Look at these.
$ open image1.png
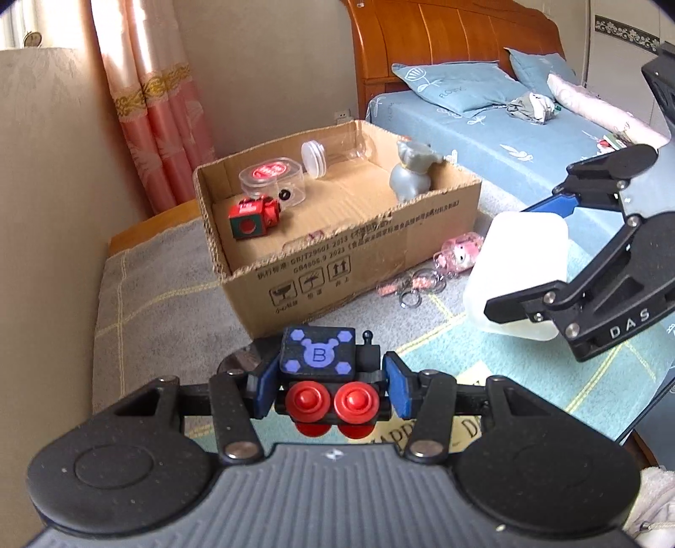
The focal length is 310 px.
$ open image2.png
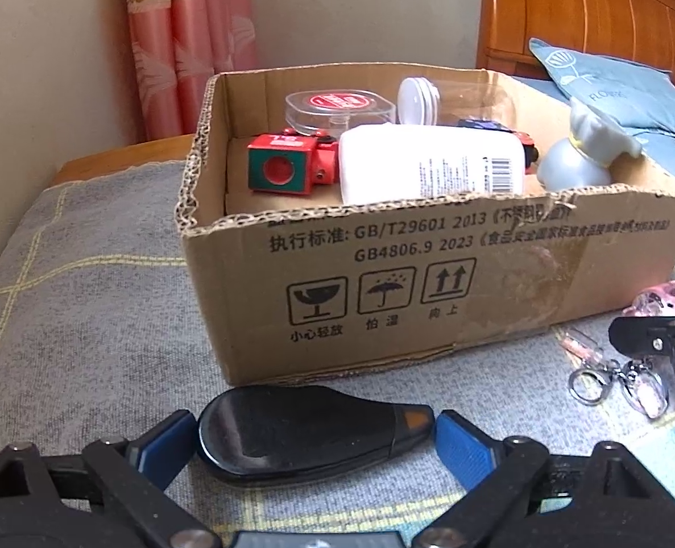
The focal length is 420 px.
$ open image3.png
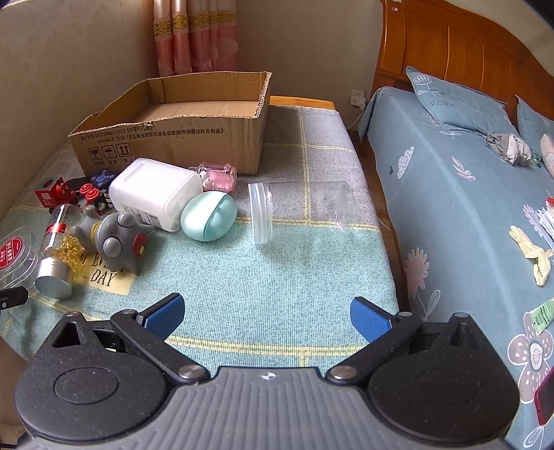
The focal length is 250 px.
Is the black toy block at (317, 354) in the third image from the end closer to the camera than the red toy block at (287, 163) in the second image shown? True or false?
true
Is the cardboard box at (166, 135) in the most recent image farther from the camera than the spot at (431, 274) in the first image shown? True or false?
false
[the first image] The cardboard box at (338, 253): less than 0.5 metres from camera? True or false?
true
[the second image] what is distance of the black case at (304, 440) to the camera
0.129 metres
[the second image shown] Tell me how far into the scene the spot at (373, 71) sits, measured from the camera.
0.330 metres
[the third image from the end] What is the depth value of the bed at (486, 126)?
0.875 metres
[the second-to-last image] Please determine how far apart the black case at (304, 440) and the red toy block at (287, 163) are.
0.155 metres
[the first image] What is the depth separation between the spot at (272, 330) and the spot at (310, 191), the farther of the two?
0.142 metres
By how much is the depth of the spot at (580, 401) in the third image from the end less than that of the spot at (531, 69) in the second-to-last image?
0.942 metres
